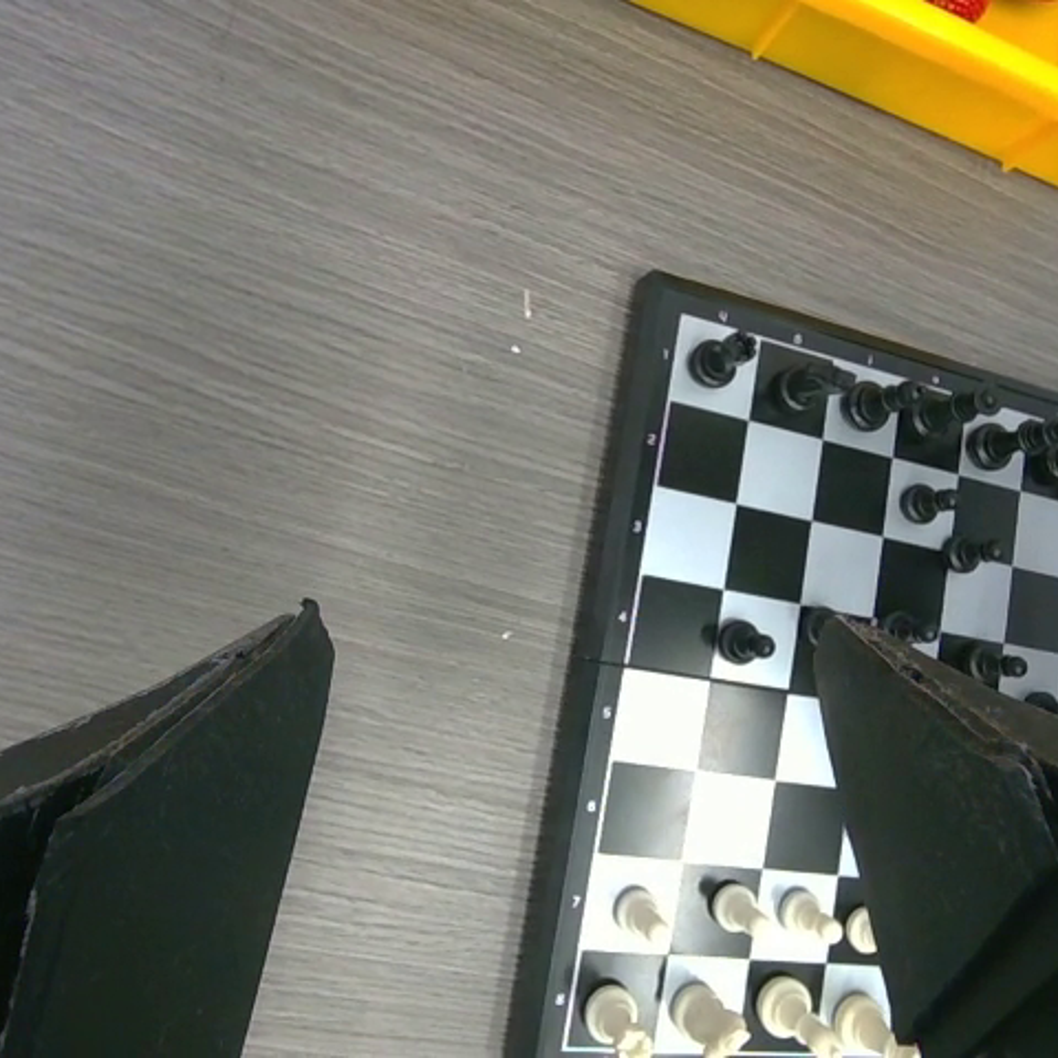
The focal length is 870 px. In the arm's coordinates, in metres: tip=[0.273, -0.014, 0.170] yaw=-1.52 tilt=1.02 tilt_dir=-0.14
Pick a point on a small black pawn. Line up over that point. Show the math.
Small black pawn: pixel (715, 362)
Going straight down, the gripper lands at: (448, 637)
Error right in the image ≈ 0.087 m
Error up in the image ≈ 0.095 m
Image right, in the arm's axes = (cos(yaw), sin(yaw)) = (cos(-1.52), sin(-1.52)) = (0.051, -0.999)
Image up, in the arm's axes = (-sin(yaw), cos(yaw)) = (0.999, 0.051)
Move = error right × image right + error up × image up = 0.087 × (0.051, -0.999) + 0.095 × (0.999, 0.051) = (0.099, -0.082) m
Target = tip + move = (0.273, -0.014) + (0.099, -0.082) = (0.372, -0.096) m
Distance to move = √(0.099² + (-0.082)²) = 0.129 m
Already lined up (within 0.02 m)? 0.129 ≥ 0.02, so no
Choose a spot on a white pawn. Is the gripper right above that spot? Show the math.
White pawn: pixel (715, 1026)
Going straight down, the gripper lands at: (448, 637)
Error right in the image ≈ 0.083 m
Error up in the image ≈ -0.125 m
Image right, in the arm's axes = (cos(yaw), sin(yaw)) = (cos(-1.52), sin(-1.52)) = (0.051, -0.999)
Image up, in the arm's axes = (-sin(yaw), cos(yaw)) = (0.999, 0.051)
Move = error right × image right + error up × image up = 0.083 × (0.051, -0.999) + (-0.125) × (0.999, 0.051) = (-0.121, -0.089) m
Target = tip + move = (0.273, -0.014) + (-0.121, -0.089) = (0.152, -0.103) m
Distance to move = √((-0.121)² + (-0.089)²) = 0.150 m
Lined up (within 0.02 m)? 0.150 ≥ 0.02, so no
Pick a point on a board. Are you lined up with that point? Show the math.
Board: pixel (754, 512)
Going straight down, the gripper lands at: (448, 637)
Error right in the image ≈ 0.106 m
Error up in the image ≈ 0.045 m
Image right, in the arm's axes = (cos(yaw), sin(yaw)) = (cos(-1.52), sin(-1.52)) = (0.051, -0.999)
Image up, in the arm's axes = (-sin(yaw), cos(yaw)) = (0.999, 0.051)
Move = error right × image right + error up × image up = 0.106 × (0.051, -0.999) + 0.045 × (0.999, 0.051) = (0.050, -0.104) m
Target = tip + move = (0.273, -0.014) + (0.050, -0.104) = (0.323, -0.118) m
Distance to move = √(0.050² + (-0.104)²) = 0.115 m
Lined up (within 0.02 m)? 0.115 ≥ 0.02, so no
